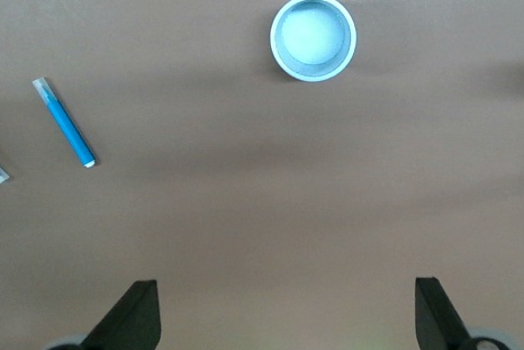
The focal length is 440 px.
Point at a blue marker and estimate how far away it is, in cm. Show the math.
Pixel: (47, 95)
Endpoints: (37, 79), (92, 166)
Apparent size = sqrt((92 - 37)^2 + (166 - 79)^2) = 103 px
Actual size: about 13.2 cm
Depth = focal length * actual size / apparent size = 440 * 13.2 / 103 = 56.4 cm
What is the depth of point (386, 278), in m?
0.638
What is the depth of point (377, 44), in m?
0.547
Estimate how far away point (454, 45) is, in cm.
54.4
